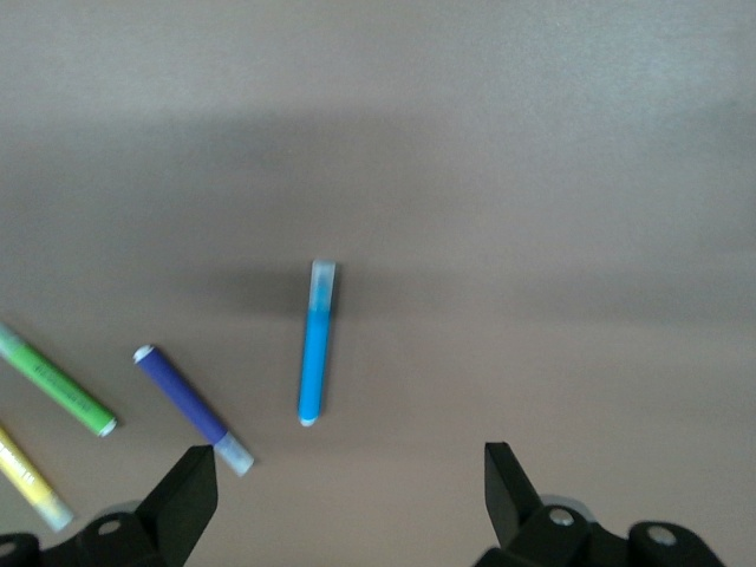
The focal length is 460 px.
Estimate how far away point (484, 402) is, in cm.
34.5
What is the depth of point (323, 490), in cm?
39.5
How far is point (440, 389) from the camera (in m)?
0.345
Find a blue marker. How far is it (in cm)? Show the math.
Position in the image: (148, 357)
Endpoints: (140, 349), (248, 467)
Size in pixels = √((248 - 140)² + (467 - 349)²) = 160 px
True size ≈ 13.2 cm
Distance = focal length · true size / size in pixels = 460 · 13.2 / 160 = 38.0 cm
